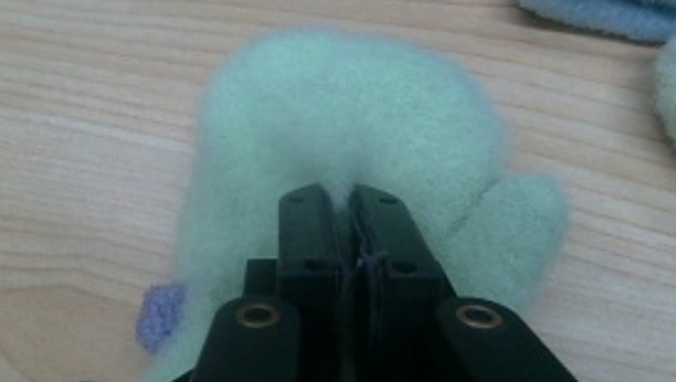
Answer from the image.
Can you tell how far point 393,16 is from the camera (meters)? around 0.163 meters
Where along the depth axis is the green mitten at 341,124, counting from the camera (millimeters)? around 94 millimeters
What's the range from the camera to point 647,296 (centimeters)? around 12.0 centimeters
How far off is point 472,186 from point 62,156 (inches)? around 4.1 inches
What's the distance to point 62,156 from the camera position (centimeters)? around 13.4 centimeters
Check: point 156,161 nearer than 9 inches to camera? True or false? true
